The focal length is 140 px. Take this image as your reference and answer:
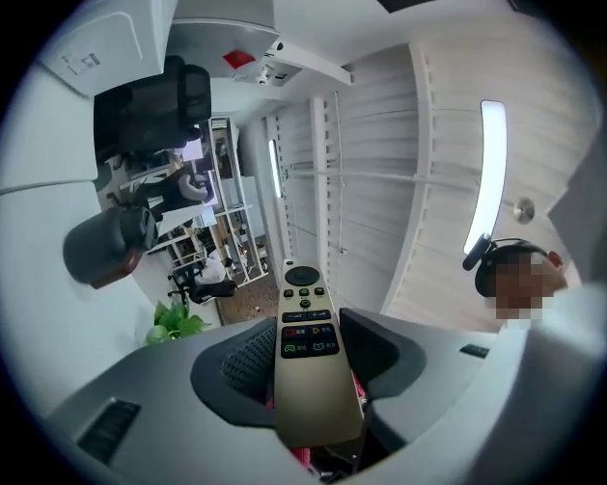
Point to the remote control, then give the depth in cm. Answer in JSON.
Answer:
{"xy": [308, 324], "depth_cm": 9.0}

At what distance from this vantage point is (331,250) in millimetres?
2898

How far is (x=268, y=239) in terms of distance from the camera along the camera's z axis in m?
4.352

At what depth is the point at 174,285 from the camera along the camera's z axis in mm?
1956

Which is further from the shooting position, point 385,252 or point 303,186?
point 303,186

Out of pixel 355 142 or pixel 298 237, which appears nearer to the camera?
pixel 355 142

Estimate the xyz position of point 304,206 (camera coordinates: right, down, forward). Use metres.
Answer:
(0.020, -0.782, 3.114)

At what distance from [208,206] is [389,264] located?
308.6cm

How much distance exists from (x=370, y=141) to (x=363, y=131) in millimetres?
167

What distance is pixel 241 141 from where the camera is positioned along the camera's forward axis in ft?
11.646

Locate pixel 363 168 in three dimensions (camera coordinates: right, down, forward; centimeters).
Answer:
(80.4, -100.4, 174.3)

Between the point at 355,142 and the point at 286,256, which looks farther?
the point at 286,256

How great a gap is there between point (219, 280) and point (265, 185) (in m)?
2.547

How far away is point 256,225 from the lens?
472.8cm

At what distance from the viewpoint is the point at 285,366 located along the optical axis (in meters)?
0.065

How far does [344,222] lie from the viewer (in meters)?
2.363

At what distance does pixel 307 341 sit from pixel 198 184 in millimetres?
1595

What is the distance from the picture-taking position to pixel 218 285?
2159 millimetres
